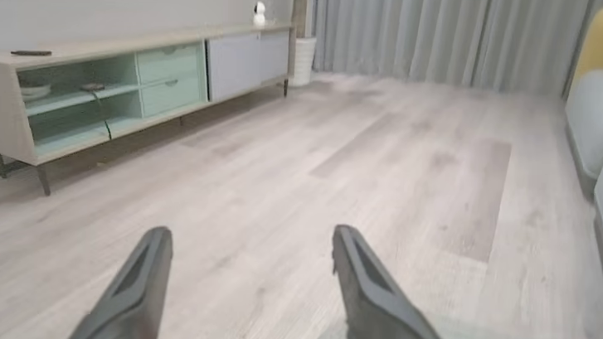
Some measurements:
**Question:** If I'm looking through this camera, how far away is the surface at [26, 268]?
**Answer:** About 41.9 in from the camera.

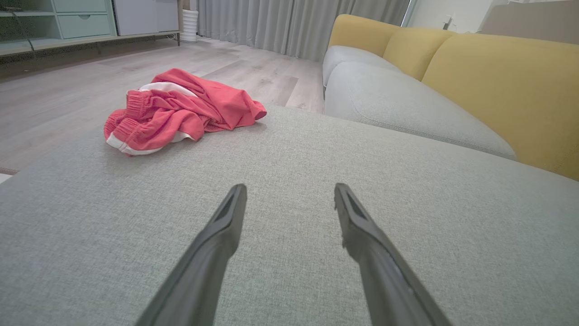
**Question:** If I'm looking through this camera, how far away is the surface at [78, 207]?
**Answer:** About 7.6 in from the camera.

